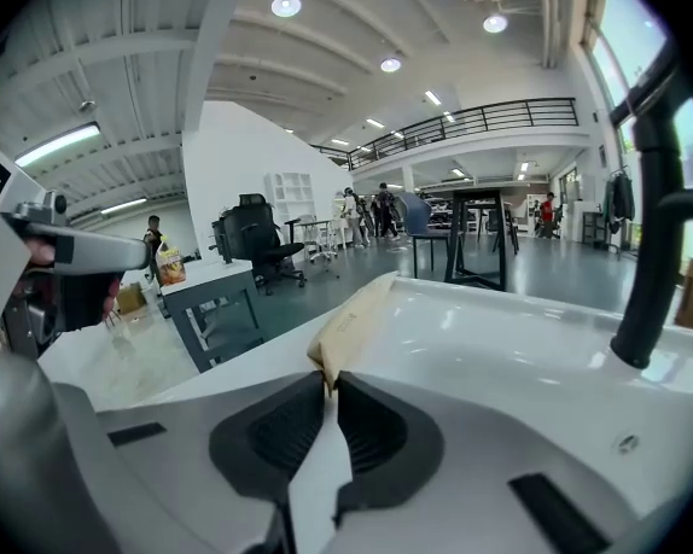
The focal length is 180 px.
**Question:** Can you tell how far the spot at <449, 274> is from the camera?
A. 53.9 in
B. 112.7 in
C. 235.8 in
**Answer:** A. 53.9 in

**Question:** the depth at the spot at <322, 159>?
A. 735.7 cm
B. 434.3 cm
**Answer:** B. 434.3 cm

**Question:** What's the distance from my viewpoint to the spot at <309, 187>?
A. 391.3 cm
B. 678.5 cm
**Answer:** A. 391.3 cm

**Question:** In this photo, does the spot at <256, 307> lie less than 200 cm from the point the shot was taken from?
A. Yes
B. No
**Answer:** A. Yes

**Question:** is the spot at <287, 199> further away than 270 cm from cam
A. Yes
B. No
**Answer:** A. Yes

